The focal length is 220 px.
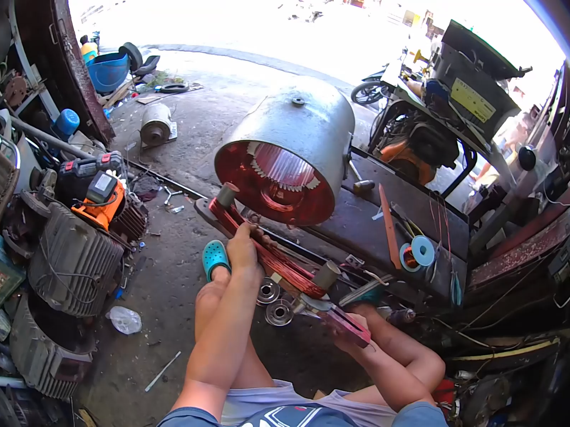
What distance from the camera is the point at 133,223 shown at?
0.853 metres

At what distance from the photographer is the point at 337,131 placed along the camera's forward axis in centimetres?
47.2

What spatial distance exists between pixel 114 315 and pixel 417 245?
1.234 metres

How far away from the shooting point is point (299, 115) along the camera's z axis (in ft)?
1.418

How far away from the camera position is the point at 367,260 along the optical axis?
653mm

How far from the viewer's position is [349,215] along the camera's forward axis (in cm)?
69.3

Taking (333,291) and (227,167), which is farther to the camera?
(333,291)

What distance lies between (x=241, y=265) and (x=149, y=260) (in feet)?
2.496

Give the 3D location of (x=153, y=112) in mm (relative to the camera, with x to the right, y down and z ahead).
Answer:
(-831, -655, 1108)

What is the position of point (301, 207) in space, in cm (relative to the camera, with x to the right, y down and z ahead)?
(4.7, -1.7, 60.9)

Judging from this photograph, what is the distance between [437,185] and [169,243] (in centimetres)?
173.2

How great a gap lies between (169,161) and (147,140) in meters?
0.233

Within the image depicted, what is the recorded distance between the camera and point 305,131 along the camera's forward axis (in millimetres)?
417

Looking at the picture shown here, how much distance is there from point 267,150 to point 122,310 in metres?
0.906

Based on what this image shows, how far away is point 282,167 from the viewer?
2.163ft

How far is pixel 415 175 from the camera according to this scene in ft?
3.152

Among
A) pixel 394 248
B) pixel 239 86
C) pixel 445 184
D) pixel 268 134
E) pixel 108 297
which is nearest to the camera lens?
pixel 268 134

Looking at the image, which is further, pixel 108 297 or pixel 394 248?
pixel 108 297

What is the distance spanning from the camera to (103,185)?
0.616 meters

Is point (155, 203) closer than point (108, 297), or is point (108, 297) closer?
point (108, 297)

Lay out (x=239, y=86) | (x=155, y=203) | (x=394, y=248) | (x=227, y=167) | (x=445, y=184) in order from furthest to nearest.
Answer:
(x=239, y=86) > (x=445, y=184) > (x=155, y=203) > (x=394, y=248) > (x=227, y=167)

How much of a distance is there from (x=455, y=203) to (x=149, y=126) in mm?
2147

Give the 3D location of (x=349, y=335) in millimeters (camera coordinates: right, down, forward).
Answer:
(136, 249, 385)
